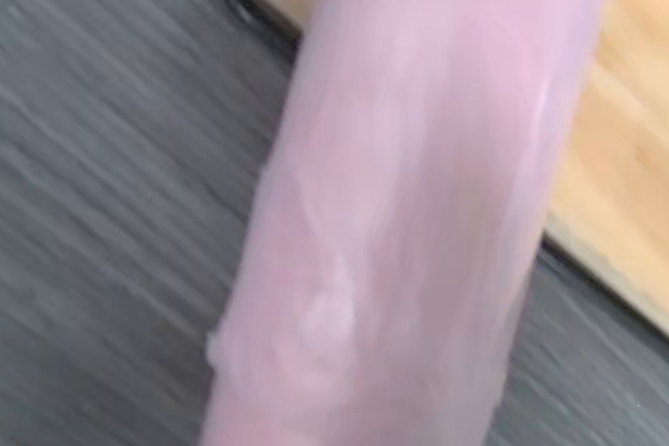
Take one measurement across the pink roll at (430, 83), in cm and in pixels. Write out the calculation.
True size ≈ 4.2 cm
Edge pixels: (301, 48), (570, 121)
Size in pixels = √((570 − 301)² + (121 − 48)²) = 279 px
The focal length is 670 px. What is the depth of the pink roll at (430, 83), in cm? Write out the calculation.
Depth = focal length × true size ÷ size in pixels = 670 × 4.2 ÷ 279 = 10.1 cm
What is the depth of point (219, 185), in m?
0.13
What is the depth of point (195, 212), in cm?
12.6
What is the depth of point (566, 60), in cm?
10.2
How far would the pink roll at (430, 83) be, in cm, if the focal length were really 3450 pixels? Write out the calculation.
Depth = focal length × true size ÷ size in pixels = 3450 × 4.2 ÷ 279 = 51.9 cm
